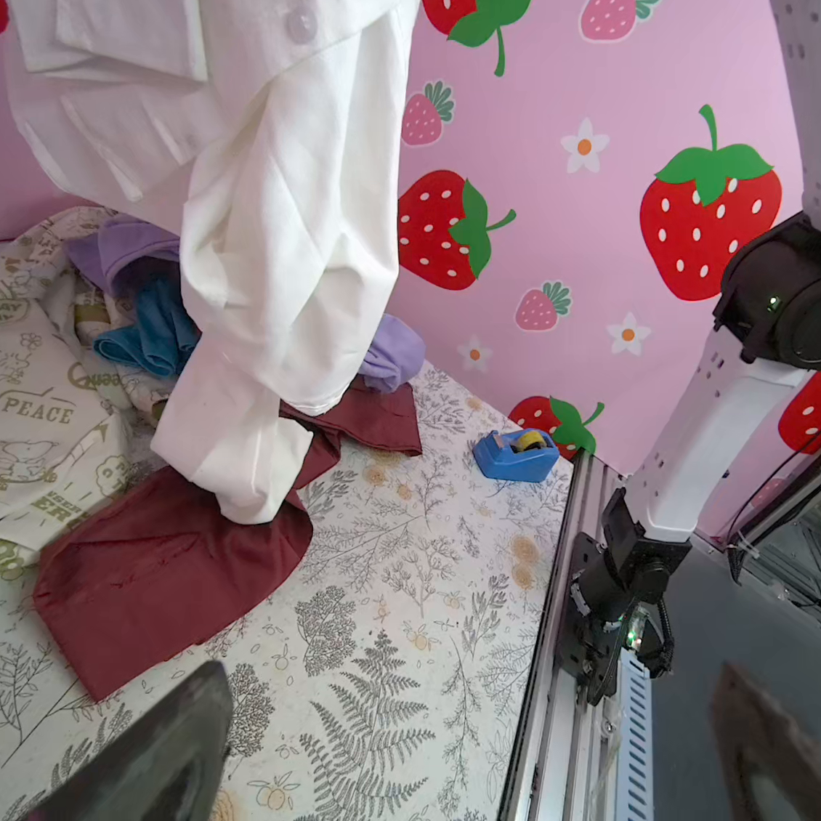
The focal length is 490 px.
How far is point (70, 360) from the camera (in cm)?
41.5
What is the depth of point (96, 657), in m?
0.314
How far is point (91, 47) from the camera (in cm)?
22.1
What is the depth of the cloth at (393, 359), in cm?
53.2
